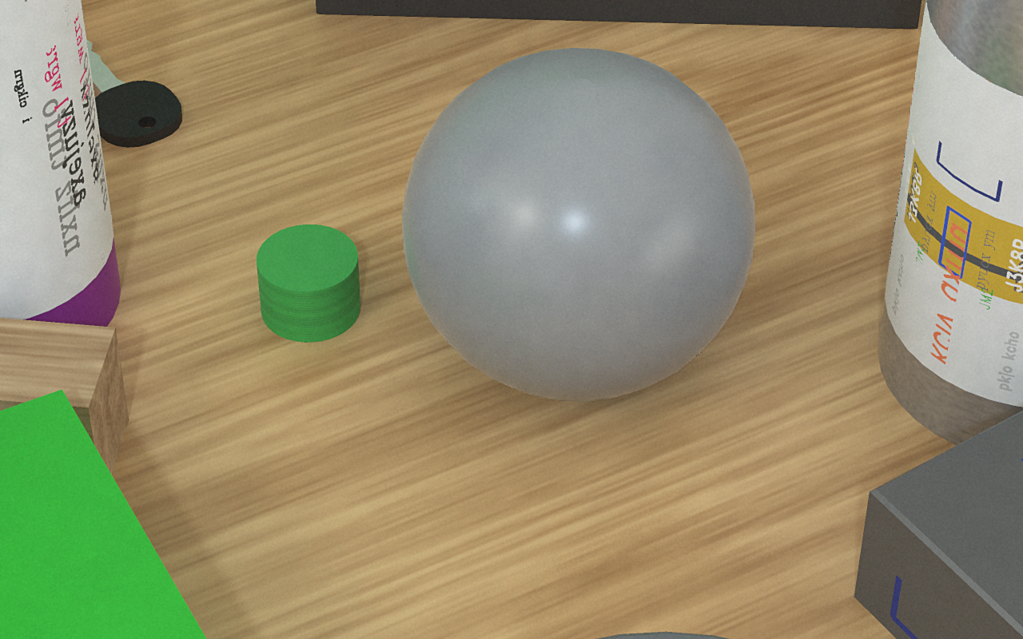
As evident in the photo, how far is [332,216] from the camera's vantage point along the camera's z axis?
538mm

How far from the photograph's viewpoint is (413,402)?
49.7 cm

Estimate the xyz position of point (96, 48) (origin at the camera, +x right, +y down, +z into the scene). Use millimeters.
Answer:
(-96, -63, 581)

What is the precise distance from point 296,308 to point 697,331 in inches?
3.36

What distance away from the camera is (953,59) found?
43.8 cm

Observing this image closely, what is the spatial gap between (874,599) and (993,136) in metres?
0.086

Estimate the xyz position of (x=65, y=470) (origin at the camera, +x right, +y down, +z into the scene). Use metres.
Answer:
(-0.078, 0.026, 0.437)

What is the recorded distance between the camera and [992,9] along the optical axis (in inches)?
16.68

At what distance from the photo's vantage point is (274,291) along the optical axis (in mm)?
502

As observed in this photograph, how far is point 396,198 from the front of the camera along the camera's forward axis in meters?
0.542

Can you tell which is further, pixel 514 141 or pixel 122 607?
pixel 514 141

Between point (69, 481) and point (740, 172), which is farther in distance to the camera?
point (740, 172)

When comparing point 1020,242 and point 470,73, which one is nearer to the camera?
point 1020,242

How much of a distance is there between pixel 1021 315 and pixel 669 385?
75mm

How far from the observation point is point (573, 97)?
45.8 cm

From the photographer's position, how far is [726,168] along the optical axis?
18.33 inches

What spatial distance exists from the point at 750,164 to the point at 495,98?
10.3 cm
